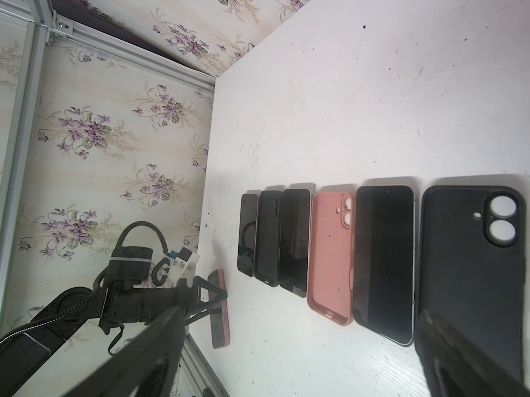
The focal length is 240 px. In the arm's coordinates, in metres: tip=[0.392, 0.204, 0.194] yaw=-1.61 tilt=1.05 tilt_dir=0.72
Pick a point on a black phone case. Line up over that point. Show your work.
Black phone case: at (470, 271)
Spot straight below the gripper: (458, 274)
Offset right in the picture ≈ 0.009 m
Offset up in the picture ≈ 0.003 m
Picture right, in the arm's axes = (cos(yaw), sin(yaw)) = (cos(-1.61), sin(-1.61)) = (-0.039, -0.999)
Picture up, in the arm's axes = (-sin(yaw), cos(yaw)) = (0.999, -0.039)
Move = offset right × picture right + offset up × picture up = 0.009 × (-0.039, -0.999) + 0.003 × (0.999, -0.039) = (0.003, -0.009) m
Target = tip + move = (0.392, 0.204) + (0.003, -0.009) = (0.395, 0.195) m
Length of the move = √(0.003² + (-0.009)²) = 0.009 m
Lined up to begin with (within 0.02 m)? 0.009 < 0.02, so yes
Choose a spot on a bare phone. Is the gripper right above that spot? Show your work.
Bare phone: at (296, 197)
Spot straight below the gripper: (458, 274)
Offset right in the picture ≈ -0.206 m
Offset up in the picture ≈ 0.087 m
Picture right, in the arm's axes = (cos(yaw), sin(yaw)) = (cos(-1.61), sin(-1.61)) = (-0.039, -0.999)
Picture up, in the arm's axes = (-sin(yaw), cos(yaw)) = (0.999, -0.039)
Move = offset right × picture right + offset up × picture up = -0.206 × (-0.039, -0.999) + 0.087 × (0.999, -0.039) = (0.095, 0.202) m
Target = tip + move = (0.392, 0.204) + (0.095, 0.202) = (0.487, 0.406) m
Length of the move = √(0.095² + 0.202²) = 0.223 m
Lined up (within 0.02 m)? 0.223 ≥ 0.02, so no
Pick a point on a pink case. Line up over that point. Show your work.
Pink case: at (330, 272)
Spot straight below the gripper: (458, 274)
Offset right in the picture ≈ -0.150 m
Offset up in the picture ≈ -0.012 m
Picture right, in the arm's axes = (cos(yaw), sin(yaw)) = (cos(-1.61), sin(-1.61)) = (-0.039, -0.999)
Picture up, in the arm's axes = (-sin(yaw), cos(yaw)) = (0.999, -0.039)
Move = offset right × picture right + offset up × picture up = -0.150 × (-0.039, -0.999) + (-0.012) × (0.999, -0.039) = (-0.006, 0.150) m
Target = tip + move = (0.392, 0.204) + (-0.006, 0.150) = (0.386, 0.354) m
Length of the move = √((-0.006)² + 0.150²) = 0.150 m
Lined up to begin with (within 0.02 m)? 0.150 ≥ 0.02, so no
